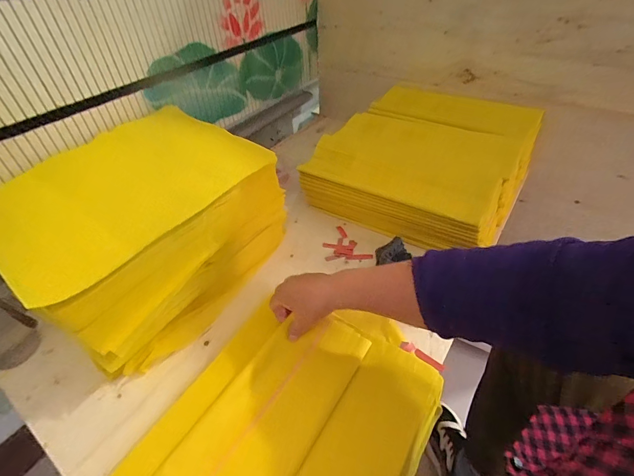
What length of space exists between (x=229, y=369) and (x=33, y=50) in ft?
1.742

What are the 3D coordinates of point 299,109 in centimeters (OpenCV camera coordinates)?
(-5.8, -43.5, 112.8)

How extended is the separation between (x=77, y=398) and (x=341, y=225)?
51.9cm

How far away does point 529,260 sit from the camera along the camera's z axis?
294mm

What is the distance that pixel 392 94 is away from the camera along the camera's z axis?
2.728 feet

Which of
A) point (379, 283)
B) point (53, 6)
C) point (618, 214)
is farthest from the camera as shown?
point (618, 214)

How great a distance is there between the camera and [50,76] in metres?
0.501

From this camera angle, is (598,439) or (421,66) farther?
(421,66)

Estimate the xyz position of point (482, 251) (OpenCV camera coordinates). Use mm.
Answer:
(161, 13, 325)

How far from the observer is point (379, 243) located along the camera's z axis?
0.647 meters

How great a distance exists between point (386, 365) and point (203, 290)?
0.299m

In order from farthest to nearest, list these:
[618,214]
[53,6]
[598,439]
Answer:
1. [618,214]
2. [53,6]
3. [598,439]

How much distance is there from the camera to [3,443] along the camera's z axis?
0.711 meters

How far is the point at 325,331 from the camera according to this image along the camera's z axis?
490mm

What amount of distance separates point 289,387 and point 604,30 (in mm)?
876

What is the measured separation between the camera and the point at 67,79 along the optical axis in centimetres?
51.8

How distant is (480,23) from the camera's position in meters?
0.751

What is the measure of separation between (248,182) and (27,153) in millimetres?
344

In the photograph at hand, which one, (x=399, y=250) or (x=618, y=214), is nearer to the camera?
(x=399, y=250)

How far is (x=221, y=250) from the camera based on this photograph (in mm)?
527

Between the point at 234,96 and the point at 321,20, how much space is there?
426mm

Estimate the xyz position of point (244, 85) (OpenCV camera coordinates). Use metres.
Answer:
(-0.181, -0.378, 0.828)

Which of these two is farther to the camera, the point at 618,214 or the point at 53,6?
the point at 618,214
